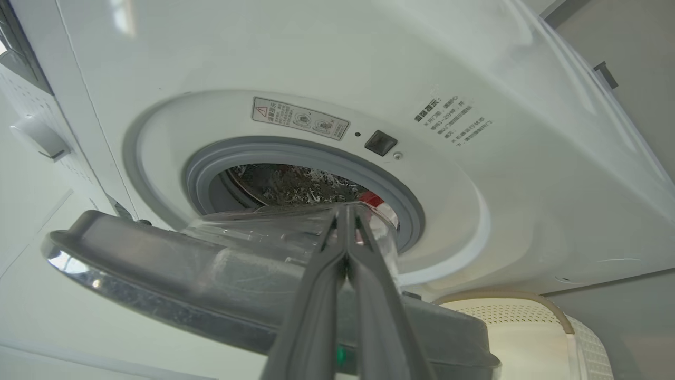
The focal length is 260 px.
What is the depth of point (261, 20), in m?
0.148
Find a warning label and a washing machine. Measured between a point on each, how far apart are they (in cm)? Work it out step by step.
Warning label: at (275, 112), depth ~ 20.7 cm
Washing machine: at (427, 99), depth ~ 16.7 cm
Offset in the image plane ~ 10.8 cm
Depth offset = 20.7 - 16.7 = 4.0 cm
Straight-line distance = sqrt(offset in the image plane**2 + depth offset**2) = sqrt(10.8**2 + 4.0**2) = 11.5 cm
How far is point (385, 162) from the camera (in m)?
0.236
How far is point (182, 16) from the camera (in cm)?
15.3
